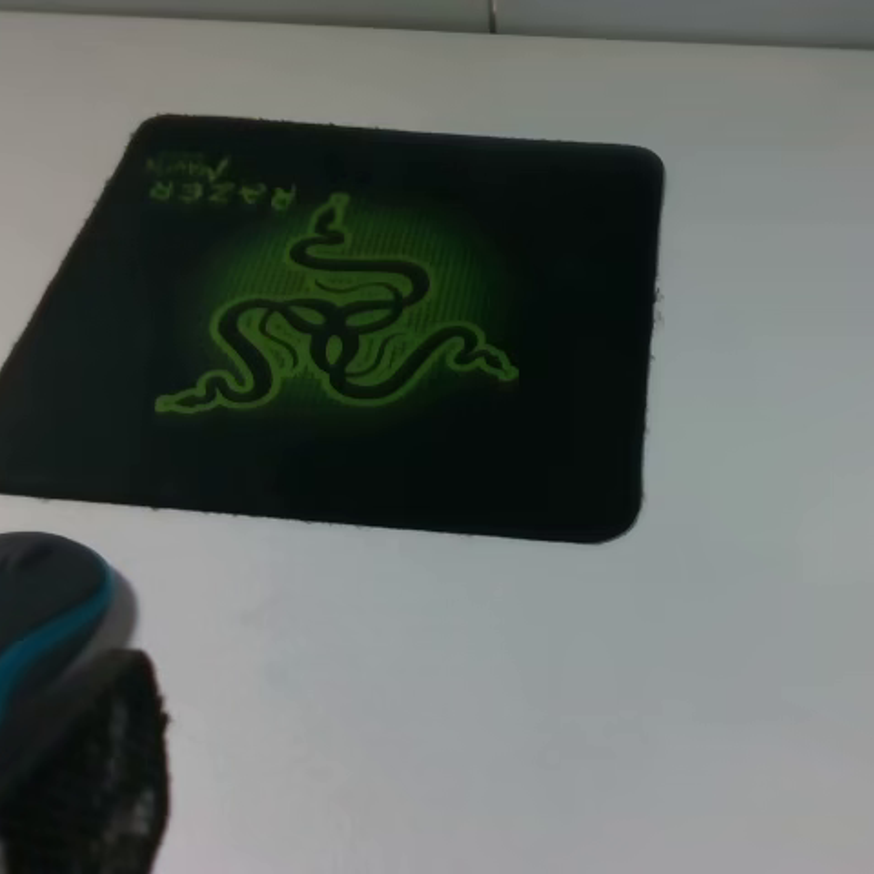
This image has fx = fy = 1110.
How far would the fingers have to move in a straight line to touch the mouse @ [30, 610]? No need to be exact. Approximately 12 inches
